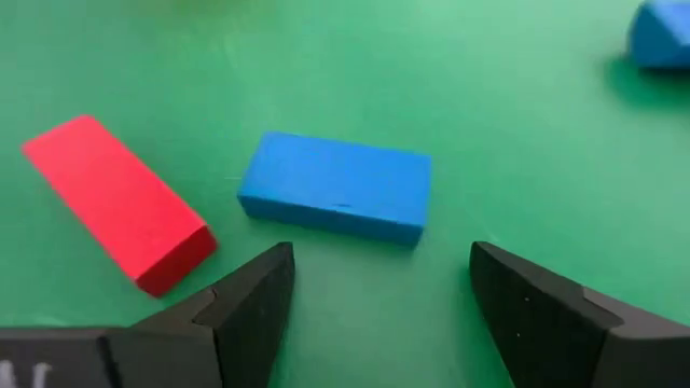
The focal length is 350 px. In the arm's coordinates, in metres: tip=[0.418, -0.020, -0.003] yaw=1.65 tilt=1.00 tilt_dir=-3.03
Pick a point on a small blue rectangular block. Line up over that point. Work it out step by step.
Small blue rectangular block: pixel (335, 189)
Spot straight below the gripper: (380, 263)
Offset right in the image ≈ -0.014 m
Offset up in the image ≈ 0.018 m
Image right, in the arm's axes = (cos(yaw), sin(yaw)) = (cos(1.65), sin(1.65)) = (-0.079, 0.997)
Image up, in the arm's axes = (-sin(yaw), cos(yaw)) = (-0.997, -0.079)
Move = offset right × image right + offset up × image up = -0.014 × (-0.079, 0.997) + 0.018 × (-0.997, -0.079) = (-0.017, -0.015) m
New position = tip + move = (0.418, -0.020) + (-0.017, -0.015) = (0.401, -0.035) m
Distance to move = √((-0.017)² + (-0.015)²) = 0.023 m
Lined up before the move (within 0.02 m)? 0.023 ≥ 0.02, so no
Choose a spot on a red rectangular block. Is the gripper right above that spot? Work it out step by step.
Red rectangular block: pixel (116, 202)
Spot straight below the gripper: (380, 263)
Offset right in the image ≈ -0.081 m
Offset up in the image ≈ 0.011 m
Image right, in the arm's axes = (cos(yaw), sin(yaw)) = (cos(1.65), sin(1.65)) = (-0.079, 0.997)
Image up, in the arm's axes = (-sin(yaw), cos(yaw)) = (-0.997, -0.079)
Move = offset right × image right + offset up × image up = -0.081 × (-0.079, 0.997) + 0.011 × (-0.997, -0.079) = (-0.005, -0.082) m
New position = tip + move = (0.418, -0.020) + (-0.005, -0.082) = (0.413, -0.102) m
Distance to move = √((-0.005)² + (-0.082)²) = 0.082 m
Lined up (within 0.02 m)? 0.082 ≥ 0.02, so no
